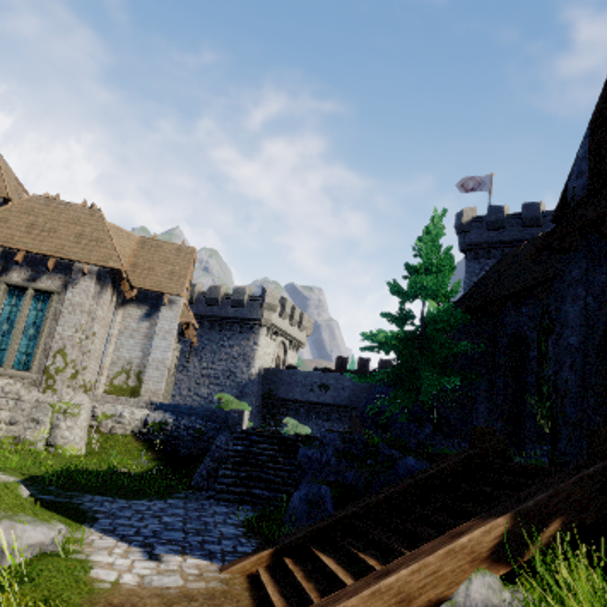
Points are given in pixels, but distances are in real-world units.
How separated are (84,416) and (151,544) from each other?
51.3ft

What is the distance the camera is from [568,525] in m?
5.91

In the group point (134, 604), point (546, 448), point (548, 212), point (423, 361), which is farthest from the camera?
point (548, 212)

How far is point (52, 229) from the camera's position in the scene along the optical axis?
2518cm

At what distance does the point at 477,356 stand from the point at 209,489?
11.3m

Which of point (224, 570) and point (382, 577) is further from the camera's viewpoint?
point (224, 570)

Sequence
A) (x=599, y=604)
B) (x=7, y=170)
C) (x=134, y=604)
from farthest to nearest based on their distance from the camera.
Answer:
(x=7, y=170)
(x=134, y=604)
(x=599, y=604)

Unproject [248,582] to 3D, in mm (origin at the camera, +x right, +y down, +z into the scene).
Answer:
(-713, 3847, 7688)

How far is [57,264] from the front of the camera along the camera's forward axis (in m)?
24.6

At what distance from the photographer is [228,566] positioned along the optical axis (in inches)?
320

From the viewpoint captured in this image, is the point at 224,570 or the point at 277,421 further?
the point at 277,421

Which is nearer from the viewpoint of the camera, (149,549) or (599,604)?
(599,604)

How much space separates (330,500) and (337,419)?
35.8 metres

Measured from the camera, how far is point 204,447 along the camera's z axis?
2169cm

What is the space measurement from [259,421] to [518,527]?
42679 mm

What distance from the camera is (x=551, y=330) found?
54.6 feet

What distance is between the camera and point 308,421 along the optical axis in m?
46.3

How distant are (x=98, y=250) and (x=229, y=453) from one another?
12.5 m

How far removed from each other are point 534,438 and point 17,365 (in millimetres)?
20213

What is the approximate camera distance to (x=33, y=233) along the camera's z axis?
24780mm

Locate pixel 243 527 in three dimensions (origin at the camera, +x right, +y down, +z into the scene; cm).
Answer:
(-120, 471, 1171)

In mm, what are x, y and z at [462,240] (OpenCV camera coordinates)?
(12295, -4812, 40824)

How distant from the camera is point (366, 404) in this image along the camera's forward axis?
21.3m
